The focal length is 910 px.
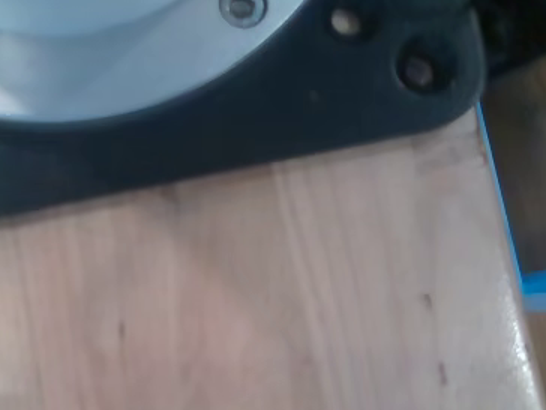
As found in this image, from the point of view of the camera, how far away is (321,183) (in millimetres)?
181

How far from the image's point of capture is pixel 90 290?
172mm

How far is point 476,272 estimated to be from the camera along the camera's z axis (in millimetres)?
183

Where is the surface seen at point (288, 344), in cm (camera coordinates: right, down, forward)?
(0.3, 2.7, 17.7)

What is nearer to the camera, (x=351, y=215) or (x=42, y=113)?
(x=42, y=113)

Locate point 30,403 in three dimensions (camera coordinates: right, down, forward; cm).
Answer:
(-4.5, 3.7, 16.9)

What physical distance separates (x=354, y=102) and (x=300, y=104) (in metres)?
0.010

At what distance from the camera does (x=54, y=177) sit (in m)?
0.155

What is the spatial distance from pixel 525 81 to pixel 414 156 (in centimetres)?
91.2

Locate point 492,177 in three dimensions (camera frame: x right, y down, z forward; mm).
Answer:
(44, -5, 186)

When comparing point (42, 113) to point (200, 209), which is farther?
point (200, 209)

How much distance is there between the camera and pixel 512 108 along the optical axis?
104.5 centimetres

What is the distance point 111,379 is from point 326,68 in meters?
0.070

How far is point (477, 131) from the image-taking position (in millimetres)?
186

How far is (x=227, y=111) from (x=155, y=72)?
0.014 metres

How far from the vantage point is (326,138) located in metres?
0.177

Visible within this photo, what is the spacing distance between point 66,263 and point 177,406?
0.113 feet

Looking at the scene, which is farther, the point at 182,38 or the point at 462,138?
the point at 462,138

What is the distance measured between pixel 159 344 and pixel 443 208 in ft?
0.203

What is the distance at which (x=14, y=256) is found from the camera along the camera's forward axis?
0.171 metres

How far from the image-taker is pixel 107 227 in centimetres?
17.4
